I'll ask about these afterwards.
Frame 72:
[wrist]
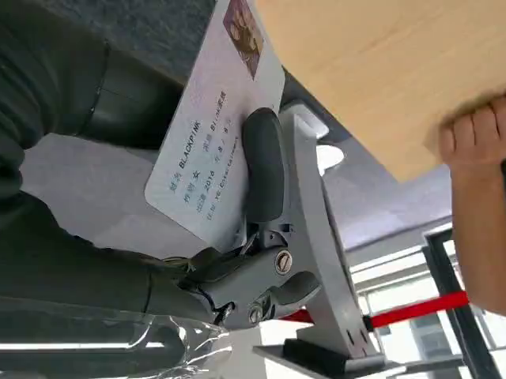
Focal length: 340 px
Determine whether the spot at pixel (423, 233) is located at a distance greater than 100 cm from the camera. Yes
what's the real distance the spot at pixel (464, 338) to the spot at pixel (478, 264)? ~331 cm
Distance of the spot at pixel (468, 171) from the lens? ~44 cm
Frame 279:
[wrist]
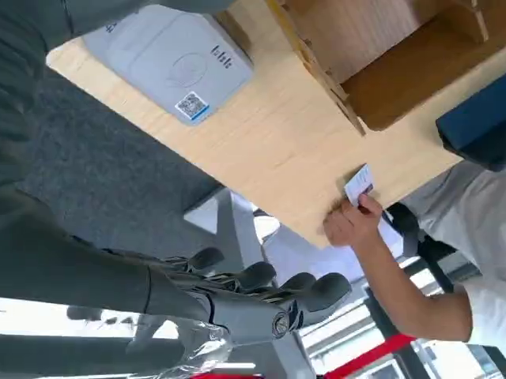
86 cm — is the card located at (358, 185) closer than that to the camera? Yes
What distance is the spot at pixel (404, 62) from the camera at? ~26 cm
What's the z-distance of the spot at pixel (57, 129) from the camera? ~115 cm
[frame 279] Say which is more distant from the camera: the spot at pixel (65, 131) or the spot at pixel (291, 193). The spot at pixel (65, 131)
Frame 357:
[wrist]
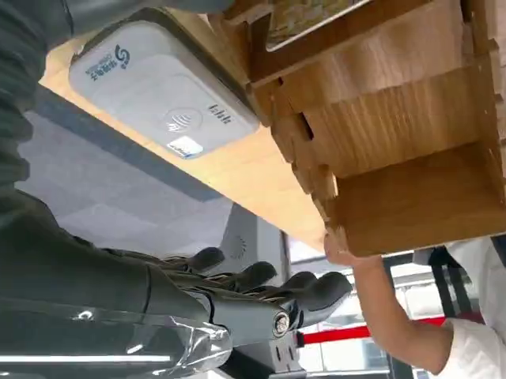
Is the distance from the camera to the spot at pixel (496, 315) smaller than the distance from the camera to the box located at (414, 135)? No
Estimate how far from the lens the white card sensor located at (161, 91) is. ~23 cm
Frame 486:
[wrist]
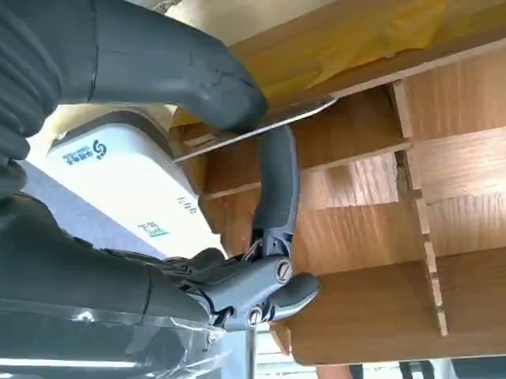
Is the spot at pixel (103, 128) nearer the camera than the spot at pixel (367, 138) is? No
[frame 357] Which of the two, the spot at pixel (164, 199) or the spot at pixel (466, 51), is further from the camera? The spot at pixel (164, 199)
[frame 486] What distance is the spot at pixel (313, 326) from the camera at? ~23 cm
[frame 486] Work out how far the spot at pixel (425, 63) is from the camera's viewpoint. ~12 cm
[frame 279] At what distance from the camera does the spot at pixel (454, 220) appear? ~92 cm
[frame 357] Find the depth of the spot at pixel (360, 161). ~24 cm
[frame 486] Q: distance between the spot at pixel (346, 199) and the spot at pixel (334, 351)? ~10 cm
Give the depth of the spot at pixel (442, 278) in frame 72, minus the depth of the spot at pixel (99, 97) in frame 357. 311 cm
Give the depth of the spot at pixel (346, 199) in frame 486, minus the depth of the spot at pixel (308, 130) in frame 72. -143 cm
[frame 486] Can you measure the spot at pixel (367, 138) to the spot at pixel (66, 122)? ~20 cm
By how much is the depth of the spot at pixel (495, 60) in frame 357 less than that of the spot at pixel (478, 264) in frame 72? 38 cm
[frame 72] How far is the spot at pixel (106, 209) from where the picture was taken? ~200 cm
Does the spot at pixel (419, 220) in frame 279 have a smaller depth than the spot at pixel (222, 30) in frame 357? No
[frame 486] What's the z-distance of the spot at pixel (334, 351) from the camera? ~22 cm
